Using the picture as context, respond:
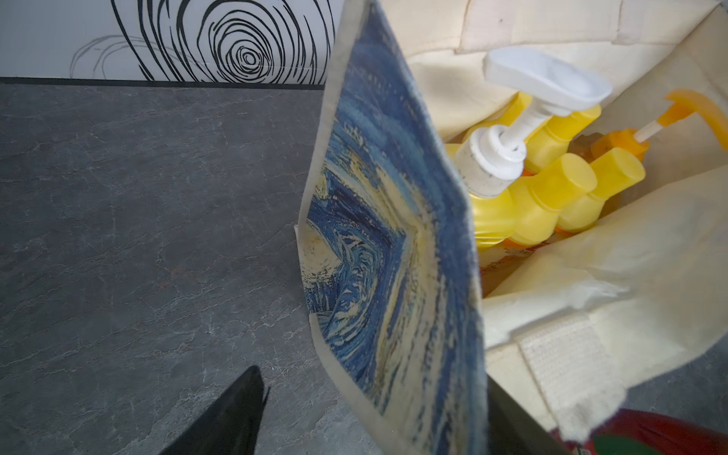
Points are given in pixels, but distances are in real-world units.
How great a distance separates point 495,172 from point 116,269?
38.3 cm

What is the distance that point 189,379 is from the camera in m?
0.261

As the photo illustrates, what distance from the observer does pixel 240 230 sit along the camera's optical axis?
335 millimetres

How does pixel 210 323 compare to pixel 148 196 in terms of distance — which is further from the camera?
pixel 148 196

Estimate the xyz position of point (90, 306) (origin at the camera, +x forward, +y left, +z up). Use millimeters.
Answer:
(266, 284, -74)

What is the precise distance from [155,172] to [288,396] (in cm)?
31.6

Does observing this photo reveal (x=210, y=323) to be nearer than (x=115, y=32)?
Yes

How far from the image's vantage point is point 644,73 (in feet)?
0.756

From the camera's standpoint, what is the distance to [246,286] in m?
0.310

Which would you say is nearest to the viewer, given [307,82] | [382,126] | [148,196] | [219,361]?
[382,126]

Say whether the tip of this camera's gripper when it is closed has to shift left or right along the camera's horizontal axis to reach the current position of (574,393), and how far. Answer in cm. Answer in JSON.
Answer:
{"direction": "right", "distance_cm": 8.7}

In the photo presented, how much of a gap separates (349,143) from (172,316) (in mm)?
291

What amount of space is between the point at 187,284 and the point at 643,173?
427 millimetres

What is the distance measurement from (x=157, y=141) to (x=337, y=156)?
1.211ft

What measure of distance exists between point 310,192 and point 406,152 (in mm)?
93

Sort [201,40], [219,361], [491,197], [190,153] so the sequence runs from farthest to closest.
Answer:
[201,40], [190,153], [219,361], [491,197]

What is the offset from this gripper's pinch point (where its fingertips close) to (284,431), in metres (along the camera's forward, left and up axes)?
(0.168, 0.080, -0.145)

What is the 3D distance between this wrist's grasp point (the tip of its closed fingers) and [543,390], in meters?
0.074

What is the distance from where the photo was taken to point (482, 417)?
6.4 centimetres

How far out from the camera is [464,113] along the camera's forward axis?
0.189 metres

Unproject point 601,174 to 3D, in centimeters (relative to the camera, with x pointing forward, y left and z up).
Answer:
(18.5, -17.4, 3.8)

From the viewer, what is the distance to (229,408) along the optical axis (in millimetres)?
72

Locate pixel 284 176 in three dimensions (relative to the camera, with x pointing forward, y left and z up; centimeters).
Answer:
(38.3, 11.6, 7.5)

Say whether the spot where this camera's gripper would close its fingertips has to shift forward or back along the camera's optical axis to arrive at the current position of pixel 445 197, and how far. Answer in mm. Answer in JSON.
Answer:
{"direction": "back", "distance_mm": 21}

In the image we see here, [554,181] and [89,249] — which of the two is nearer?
[554,181]

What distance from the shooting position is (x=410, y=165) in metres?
0.085

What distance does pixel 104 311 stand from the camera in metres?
0.267
